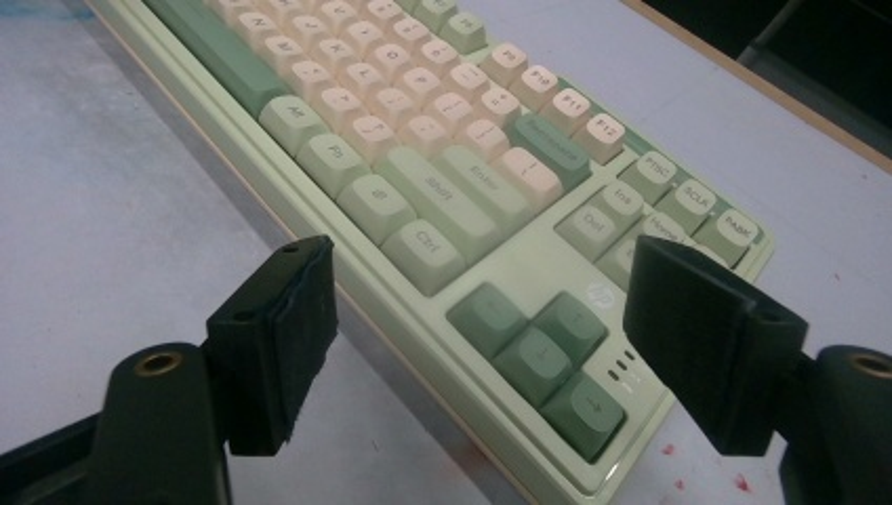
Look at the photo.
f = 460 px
### Considering only the image's vertical axis, to reach the keyboard near <411, 142>, which way does the Ctrl key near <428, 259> need to move? Format: JSON
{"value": "up"}

### is the Ctrl key too wide for a gripper opening of 4cm? Format: JSON
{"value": false}

